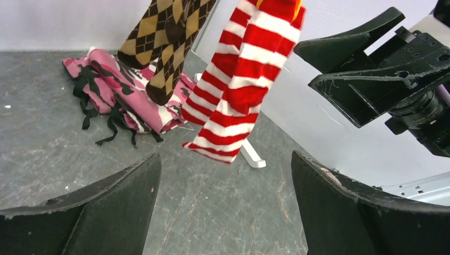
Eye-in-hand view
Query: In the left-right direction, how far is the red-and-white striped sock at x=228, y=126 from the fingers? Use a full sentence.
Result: Measured left/right from the fingertips, the red-and-white striped sock at x=228, y=126 sits 0.3 centimeters right.
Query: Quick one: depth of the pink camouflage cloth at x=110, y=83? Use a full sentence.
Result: The camera is separated from the pink camouflage cloth by 47.0 centimeters.
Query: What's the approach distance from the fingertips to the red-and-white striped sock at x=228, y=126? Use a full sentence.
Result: Along the tool axis, the red-and-white striped sock at x=228, y=126 sits beyond the tool tip by 9.3 centimeters.
